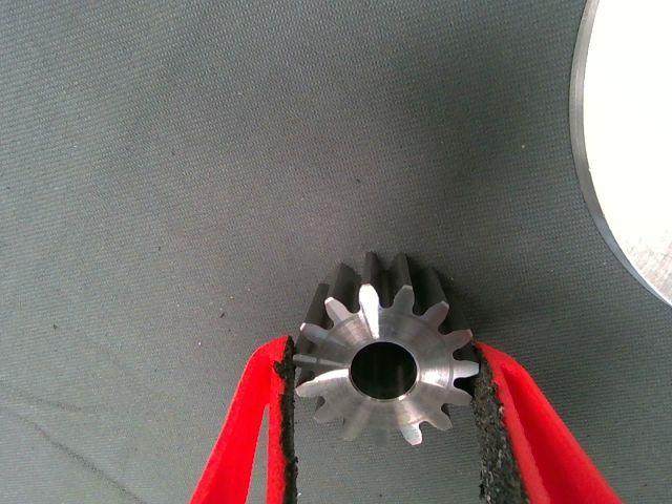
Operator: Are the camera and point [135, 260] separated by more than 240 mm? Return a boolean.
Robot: false
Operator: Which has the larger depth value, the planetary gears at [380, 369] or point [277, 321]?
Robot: point [277, 321]
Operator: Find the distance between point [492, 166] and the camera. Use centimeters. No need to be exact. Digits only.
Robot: 10
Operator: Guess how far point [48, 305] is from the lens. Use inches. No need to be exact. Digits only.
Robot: 5
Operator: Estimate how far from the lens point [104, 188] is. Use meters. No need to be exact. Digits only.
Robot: 0.11
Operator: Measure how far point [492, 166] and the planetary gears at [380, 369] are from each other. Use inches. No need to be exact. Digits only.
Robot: 2
